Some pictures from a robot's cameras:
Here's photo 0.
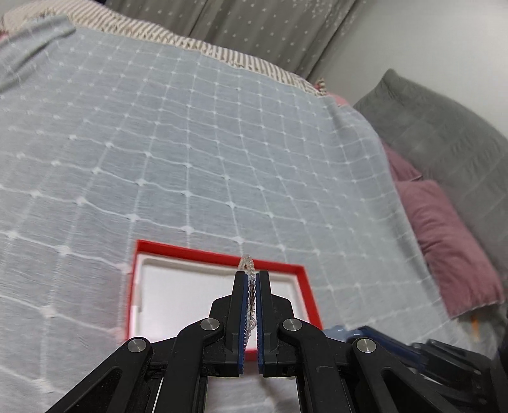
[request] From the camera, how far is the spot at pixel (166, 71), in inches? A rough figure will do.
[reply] 18 in or so.
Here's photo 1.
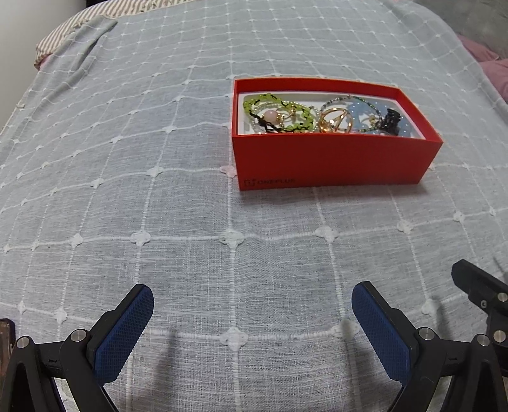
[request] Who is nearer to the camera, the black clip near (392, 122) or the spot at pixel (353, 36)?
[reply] The black clip near (392, 122) sits closer.
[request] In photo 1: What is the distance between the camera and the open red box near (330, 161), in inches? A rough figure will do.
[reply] Roughly 6 in from the viewpoint.
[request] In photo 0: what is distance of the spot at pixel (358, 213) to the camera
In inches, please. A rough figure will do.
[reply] Depth: 19 in.
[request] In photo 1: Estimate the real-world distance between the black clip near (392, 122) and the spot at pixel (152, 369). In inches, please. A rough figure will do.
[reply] They're about 10 in apart.
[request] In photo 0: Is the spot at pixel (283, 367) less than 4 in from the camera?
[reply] Yes.
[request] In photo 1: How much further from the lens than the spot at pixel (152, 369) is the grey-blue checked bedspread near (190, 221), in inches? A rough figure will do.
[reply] Roughly 2 in farther from the camera.
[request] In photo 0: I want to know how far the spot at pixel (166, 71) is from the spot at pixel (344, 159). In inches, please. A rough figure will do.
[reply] Roughly 21 in in a straight line.
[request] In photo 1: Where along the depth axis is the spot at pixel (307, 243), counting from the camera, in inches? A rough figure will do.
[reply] I'd say 6 in.
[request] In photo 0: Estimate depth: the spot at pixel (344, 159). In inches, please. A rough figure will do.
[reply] Somewhere near 23 in.
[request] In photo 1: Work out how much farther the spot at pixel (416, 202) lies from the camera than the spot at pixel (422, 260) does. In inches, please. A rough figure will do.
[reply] By about 1 in.
